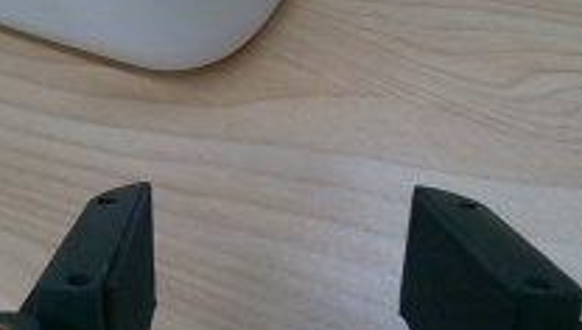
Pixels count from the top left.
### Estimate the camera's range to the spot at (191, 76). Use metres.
0.20 metres from the camera.

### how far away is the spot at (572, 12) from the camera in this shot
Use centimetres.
About 20 centimetres from the camera.

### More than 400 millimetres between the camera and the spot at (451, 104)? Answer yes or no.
No.

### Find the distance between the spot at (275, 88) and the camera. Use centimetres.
The depth is 19 centimetres.

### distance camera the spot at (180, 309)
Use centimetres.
Its depth is about 15 centimetres.

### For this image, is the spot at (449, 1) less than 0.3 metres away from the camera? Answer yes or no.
Yes.

